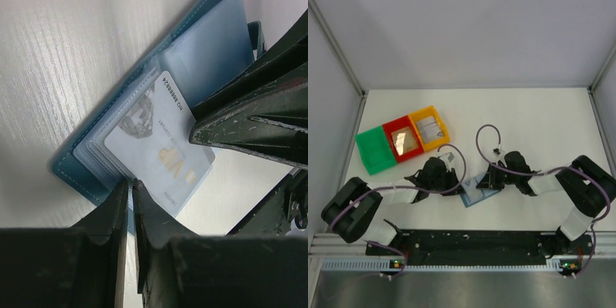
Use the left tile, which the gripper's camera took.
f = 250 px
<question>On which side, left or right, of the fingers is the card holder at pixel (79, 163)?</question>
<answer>Left, no doubt.</answer>
